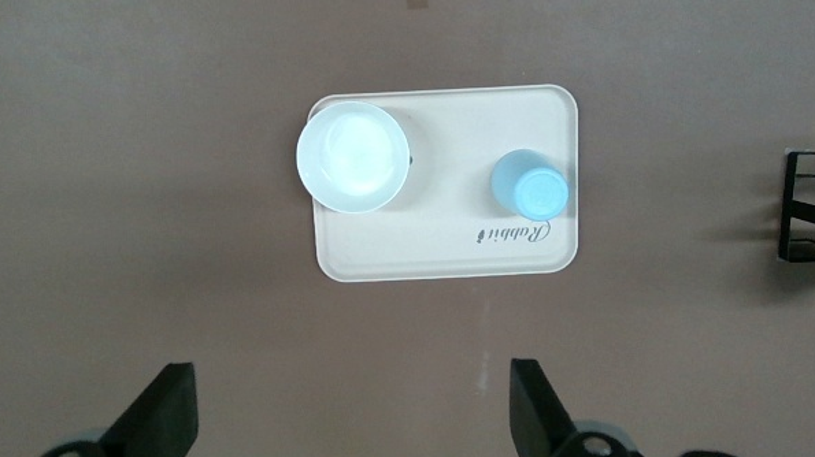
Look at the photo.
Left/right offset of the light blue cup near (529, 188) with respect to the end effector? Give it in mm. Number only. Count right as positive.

149

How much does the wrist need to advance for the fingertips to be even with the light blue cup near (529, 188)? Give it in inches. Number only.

14.5

